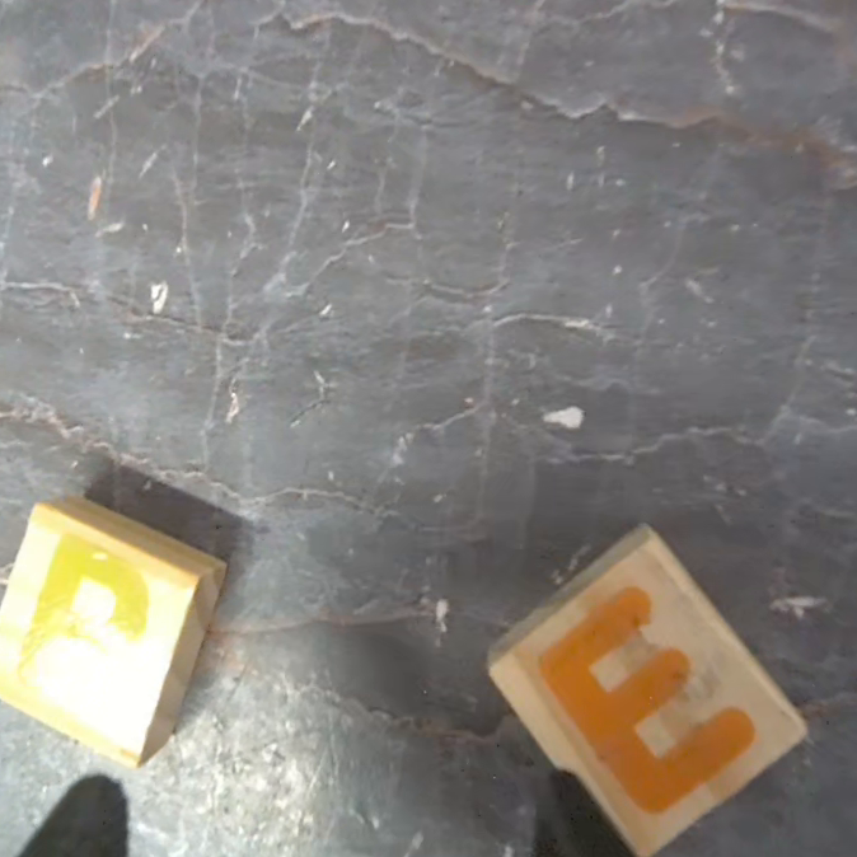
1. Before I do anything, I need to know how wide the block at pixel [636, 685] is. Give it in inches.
about 1.2 in
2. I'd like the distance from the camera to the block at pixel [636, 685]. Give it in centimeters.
about 11.6 cm
